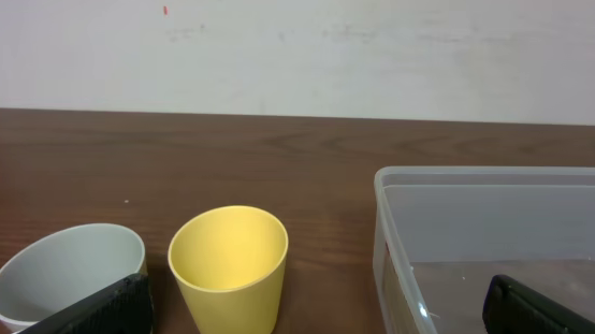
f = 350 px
1. Should the camera pan left to bring the container seen at <546, 224> to the centre of the shot?
A: yes B: no
B
2. With image x growing to the right, if the target is the white cup seen at <83, 257> and the gripper is at the yellow cup seen at <229, 245>, is the error (target x minus gripper x) negative or positive?
A: negative B: positive
A
3. If someone pokes the right side of the yellow cup seen at <229, 245> from the camera's perspective, does it slide closer or farther with respect to the white cup seen at <83, 257>?
A: farther B: closer
B
